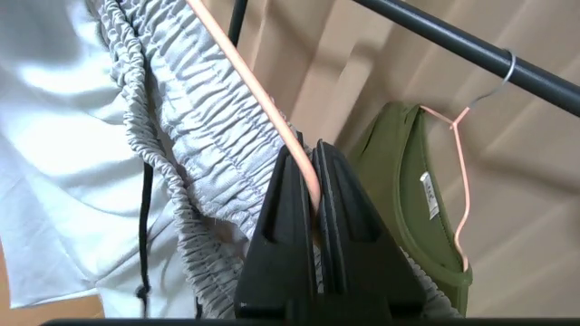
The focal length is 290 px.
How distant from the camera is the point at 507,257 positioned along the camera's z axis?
571 millimetres

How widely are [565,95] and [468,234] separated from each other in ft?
1.368

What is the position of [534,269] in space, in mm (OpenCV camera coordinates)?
(461, 200, 546)

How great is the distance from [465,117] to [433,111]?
0.169 ft

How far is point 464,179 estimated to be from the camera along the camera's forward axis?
0.521m

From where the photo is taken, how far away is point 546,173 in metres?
0.477

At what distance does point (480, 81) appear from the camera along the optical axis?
454 mm

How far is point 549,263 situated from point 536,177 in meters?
0.172

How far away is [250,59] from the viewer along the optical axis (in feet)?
2.324

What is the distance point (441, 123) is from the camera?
1.704ft

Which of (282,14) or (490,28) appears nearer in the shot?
(490,28)

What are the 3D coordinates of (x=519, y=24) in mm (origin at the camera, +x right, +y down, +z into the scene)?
(321, -194, 404)

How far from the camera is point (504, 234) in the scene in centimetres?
55.8

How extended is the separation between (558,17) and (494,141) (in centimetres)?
18.9

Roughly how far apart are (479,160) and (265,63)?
0.482 m

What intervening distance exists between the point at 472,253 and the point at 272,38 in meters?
0.629

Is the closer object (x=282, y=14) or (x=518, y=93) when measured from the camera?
(x=518, y=93)

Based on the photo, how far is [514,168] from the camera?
497 millimetres

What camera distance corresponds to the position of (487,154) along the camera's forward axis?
0.501 m

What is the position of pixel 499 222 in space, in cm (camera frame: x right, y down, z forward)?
(40.1, 11.3, 55.5)
